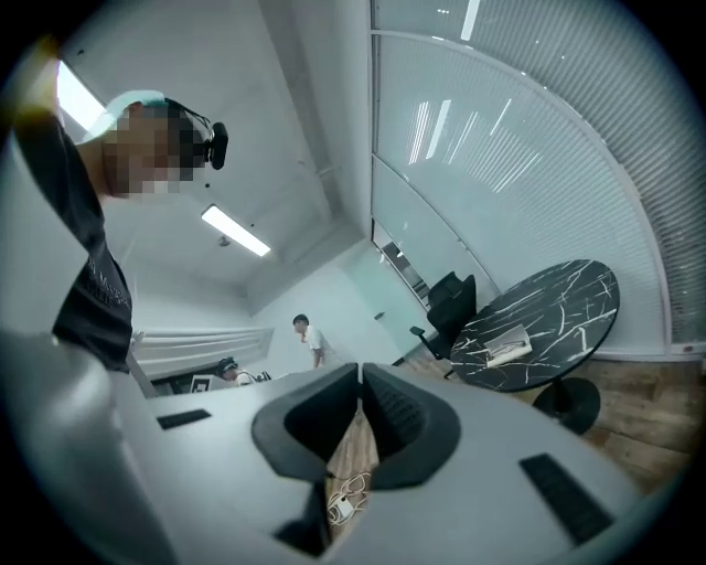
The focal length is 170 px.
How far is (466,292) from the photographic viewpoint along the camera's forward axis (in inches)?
44.97

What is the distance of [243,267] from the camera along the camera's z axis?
311.6cm

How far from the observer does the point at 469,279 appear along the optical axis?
115.1cm

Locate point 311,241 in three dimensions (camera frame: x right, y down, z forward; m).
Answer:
(-1.025, -0.878, 3.652)

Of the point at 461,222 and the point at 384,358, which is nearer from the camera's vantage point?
the point at 461,222

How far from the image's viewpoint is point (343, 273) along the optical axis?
336.5cm

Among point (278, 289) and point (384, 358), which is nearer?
point (384, 358)

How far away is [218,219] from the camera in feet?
4.869

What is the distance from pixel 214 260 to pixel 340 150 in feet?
9.124

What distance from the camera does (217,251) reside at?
7.731 ft

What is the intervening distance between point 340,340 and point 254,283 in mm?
2373

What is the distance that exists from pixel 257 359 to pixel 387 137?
3.902 m

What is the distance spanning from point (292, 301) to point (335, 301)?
0.912 metres

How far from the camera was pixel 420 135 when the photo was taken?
885 millimetres

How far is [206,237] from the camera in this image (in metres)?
2.026

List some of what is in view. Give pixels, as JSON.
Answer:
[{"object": "table", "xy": [563, 299]}, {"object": "case", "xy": [510, 348]}]

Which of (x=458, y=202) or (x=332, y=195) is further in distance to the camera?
(x=332, y=195)

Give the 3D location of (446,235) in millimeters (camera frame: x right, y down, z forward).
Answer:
(785, -389, 1336)
